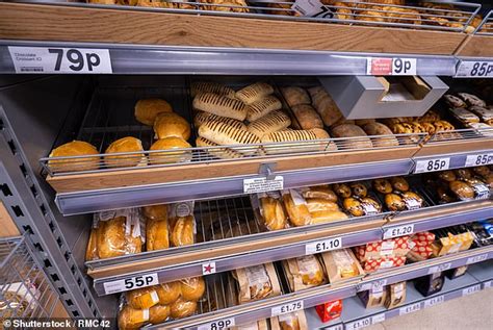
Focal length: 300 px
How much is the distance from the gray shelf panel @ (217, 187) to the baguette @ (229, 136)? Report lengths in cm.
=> About 13.2 cm.
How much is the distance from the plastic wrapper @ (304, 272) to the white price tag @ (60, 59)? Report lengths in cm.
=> About 90.1 cm.
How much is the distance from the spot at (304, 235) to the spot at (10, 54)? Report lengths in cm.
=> About 77.0 cm.
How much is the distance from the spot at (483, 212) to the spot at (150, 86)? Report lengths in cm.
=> About 128.1 cm.
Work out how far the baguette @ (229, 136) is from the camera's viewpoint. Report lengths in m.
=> About 0.741 m.
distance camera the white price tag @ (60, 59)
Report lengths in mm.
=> About 499 mm.
